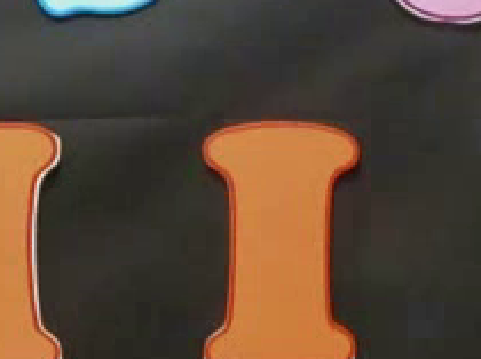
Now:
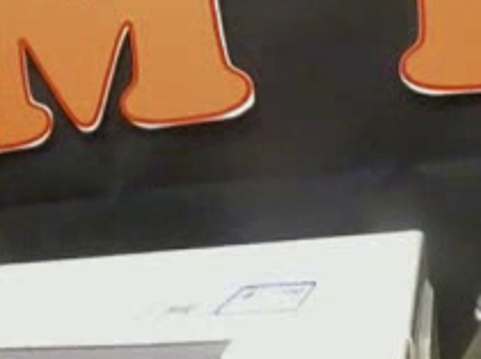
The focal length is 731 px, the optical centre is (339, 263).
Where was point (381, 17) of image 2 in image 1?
[194, 289]
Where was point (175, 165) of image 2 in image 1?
out of view
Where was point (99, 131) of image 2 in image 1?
out of view
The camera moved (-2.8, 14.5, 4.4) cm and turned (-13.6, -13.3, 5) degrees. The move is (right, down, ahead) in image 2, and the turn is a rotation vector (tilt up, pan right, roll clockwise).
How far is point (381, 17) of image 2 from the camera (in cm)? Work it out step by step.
Match in image 1: (194, 289)
Lens distortion: too large to triangulate
Depth ≈ 71.7 cm
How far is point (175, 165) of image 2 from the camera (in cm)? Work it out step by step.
Match in image 1: out of view, so can't triangulate
Depth ≈ 77.1 cm
